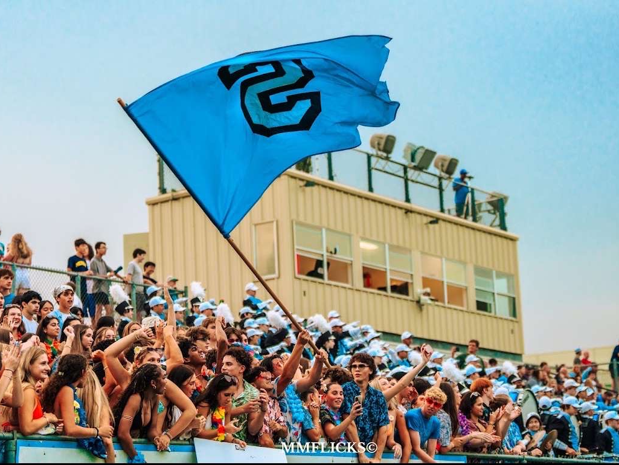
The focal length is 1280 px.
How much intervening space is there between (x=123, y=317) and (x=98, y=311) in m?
0.77

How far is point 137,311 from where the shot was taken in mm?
20742

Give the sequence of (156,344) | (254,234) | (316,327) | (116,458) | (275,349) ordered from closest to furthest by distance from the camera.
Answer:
(116,458), (156,344), (275,349), (316,327), (254,234)

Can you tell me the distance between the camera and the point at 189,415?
10733 millimetres

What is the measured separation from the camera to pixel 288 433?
12.2 metres

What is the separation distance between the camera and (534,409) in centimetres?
2024

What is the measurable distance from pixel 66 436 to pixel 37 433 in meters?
0.28

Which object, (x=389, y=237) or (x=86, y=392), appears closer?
(x=86, y=392)

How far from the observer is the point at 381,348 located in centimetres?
2208

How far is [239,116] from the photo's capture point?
12.9 meters

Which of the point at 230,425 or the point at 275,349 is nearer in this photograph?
the point at 230,425

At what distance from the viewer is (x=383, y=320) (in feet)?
107

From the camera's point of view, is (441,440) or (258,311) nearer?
(441,440)

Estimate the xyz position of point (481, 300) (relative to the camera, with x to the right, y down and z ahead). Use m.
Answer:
(4.93, 1.96, 36.75)

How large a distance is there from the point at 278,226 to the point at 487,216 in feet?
30.9

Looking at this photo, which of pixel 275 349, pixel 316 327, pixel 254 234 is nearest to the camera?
pixel 275 349

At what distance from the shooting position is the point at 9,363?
9617 mm

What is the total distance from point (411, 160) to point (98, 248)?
1582 cm

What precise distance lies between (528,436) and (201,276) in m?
14.4

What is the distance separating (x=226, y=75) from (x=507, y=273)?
2614cm

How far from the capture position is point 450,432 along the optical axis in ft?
46.7

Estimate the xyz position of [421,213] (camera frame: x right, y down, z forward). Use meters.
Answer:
(3.04, -0.51, 34.77)

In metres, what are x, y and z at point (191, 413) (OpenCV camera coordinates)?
(-0.99, 1.52, 10.74)
